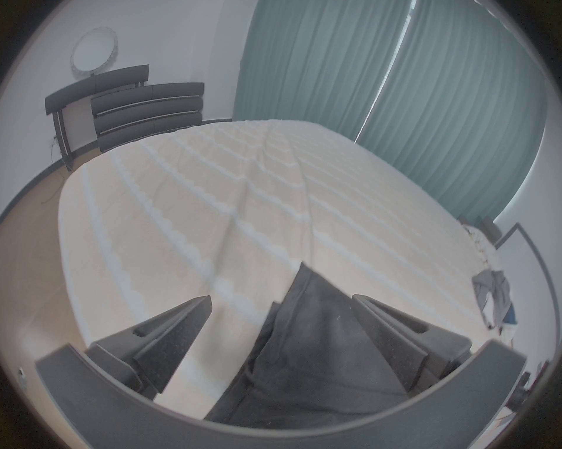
Prompt: Work out how far pixel (236, 107) is from the camera's viewpoint. A rough figure will do.
Response: 179 centimeters

Prompt: depth of pixel (371, 158)
A rough figure will do.
Response: 76 centimeters

Prompt: From the camera, how far is pixel (240, 102)? A rough figure will do.
Response: 172 centimeters

Prompt: What's the z-distance of pixel (337, 191) from the camera? A rough figure will do.
Response: 34 centimeters

Prompt: Which one is closer to the lens, pixel (233, 206) or pixel (188, 294), in this image?
Response: pixel (188, 294)

Prompt: What's the camera's distance to pixel (225, 191)? A rough figure will do.
Response: 24 centimeters

